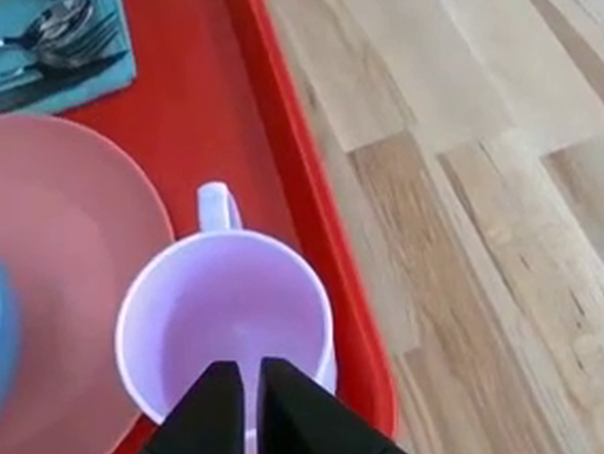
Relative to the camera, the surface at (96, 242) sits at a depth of 38.5 cm.
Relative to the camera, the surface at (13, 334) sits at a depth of 31.0 cm.
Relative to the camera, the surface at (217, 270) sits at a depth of 30.1 cm.
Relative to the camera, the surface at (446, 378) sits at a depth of 34.3 cm.
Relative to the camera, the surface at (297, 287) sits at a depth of 28.7 cm.
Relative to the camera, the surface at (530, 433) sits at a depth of 32.9 cm.
